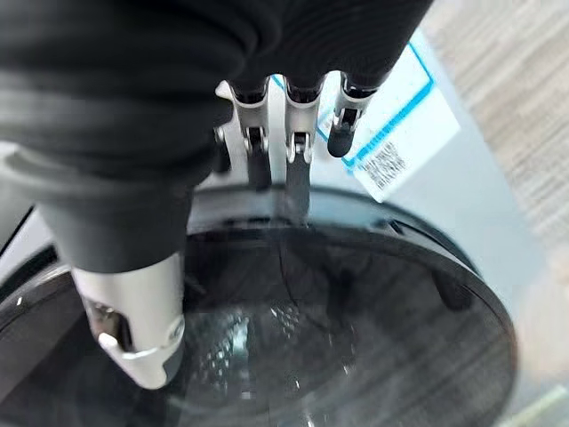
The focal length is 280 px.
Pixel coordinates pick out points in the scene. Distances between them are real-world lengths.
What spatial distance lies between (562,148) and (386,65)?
77.1 centimetres

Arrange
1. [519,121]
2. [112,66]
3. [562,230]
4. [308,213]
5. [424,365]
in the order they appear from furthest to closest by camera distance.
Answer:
[519,121] → [562,230] → [424,365] → [308,213] → [112,66]

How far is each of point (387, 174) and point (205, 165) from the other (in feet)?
0.450

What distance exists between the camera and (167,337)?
7.9 cm

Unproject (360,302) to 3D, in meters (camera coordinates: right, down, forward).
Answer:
(0.061, 0.051, 0.192)

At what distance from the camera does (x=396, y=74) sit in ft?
0.482

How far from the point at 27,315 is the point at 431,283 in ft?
0.804

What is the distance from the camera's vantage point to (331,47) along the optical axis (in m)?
0.068

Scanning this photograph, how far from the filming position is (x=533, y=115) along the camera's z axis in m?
0.674

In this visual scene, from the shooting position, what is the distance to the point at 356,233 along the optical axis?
0.523 feet

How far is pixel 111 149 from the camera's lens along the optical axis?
0.155 feet

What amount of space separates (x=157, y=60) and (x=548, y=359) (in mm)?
376

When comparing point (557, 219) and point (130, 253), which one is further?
point (557, 219)

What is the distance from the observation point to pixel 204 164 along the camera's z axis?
62 mm

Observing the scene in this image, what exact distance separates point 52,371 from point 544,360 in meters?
0.398

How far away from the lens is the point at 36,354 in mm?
164

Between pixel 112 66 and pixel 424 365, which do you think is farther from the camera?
pixel 424 365

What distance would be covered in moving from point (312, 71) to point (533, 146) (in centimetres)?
81.4

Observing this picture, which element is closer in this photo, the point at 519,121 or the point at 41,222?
the point at 41,222

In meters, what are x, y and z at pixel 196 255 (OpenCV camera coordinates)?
(-0.041, 0.016, 0.152)

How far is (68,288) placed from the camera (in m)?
0.141

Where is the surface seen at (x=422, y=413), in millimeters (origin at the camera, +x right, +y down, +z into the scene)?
(140, 172, 259)

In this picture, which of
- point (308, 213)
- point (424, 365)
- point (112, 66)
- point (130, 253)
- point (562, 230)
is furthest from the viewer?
point (562, 230)
